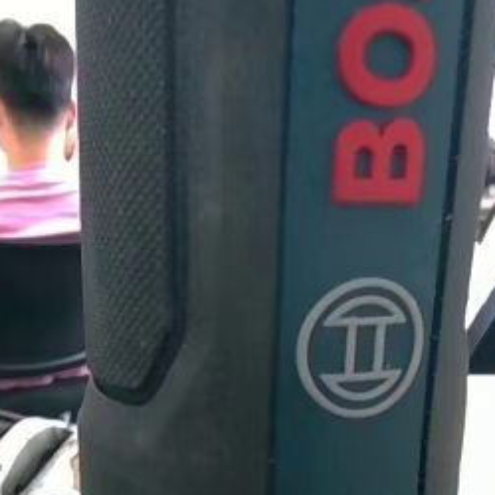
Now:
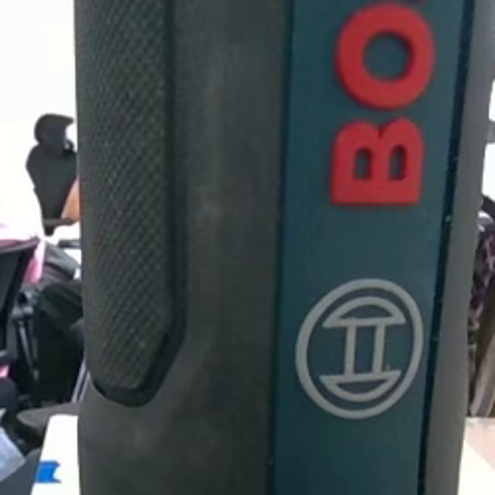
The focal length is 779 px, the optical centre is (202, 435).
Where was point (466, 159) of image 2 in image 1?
on the gripper
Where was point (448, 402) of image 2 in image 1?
on the gripper
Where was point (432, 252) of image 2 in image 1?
on the gripper
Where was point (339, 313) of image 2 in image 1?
moved
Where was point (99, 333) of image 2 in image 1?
on the gripper
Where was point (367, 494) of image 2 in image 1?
on the gripper
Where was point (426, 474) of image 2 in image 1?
on the gripper
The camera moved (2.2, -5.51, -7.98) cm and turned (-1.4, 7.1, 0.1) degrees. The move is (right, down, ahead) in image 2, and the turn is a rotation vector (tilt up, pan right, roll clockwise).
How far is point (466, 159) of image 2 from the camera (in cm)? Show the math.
Same point in image 1: it moves with the camera, so can't triangulate
Depth by eye ≈ 6.2 cm
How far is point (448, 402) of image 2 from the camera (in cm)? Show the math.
Same point in image 1: it moves with the camera, so can't triangulate
Depth by eye ≈ 6.8 cm
